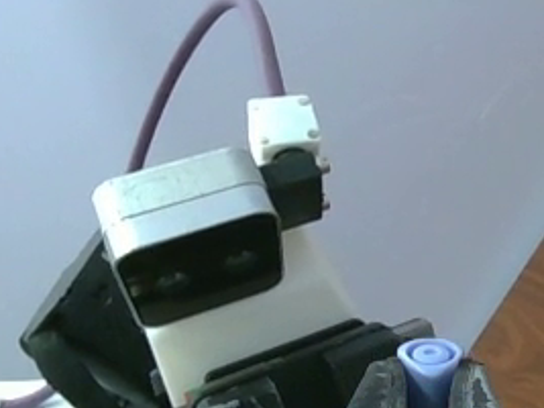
### how about pixel 365,123, is it farther than 600 millimeters from the camera
a. Yes
b. No
a

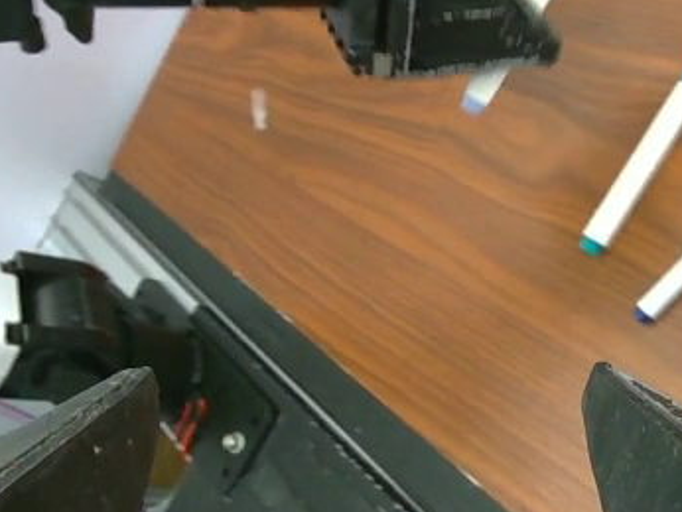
### how about pixel 196,44, is it farther than 2000 millimeters from the camera
a. Yes
b. No
b

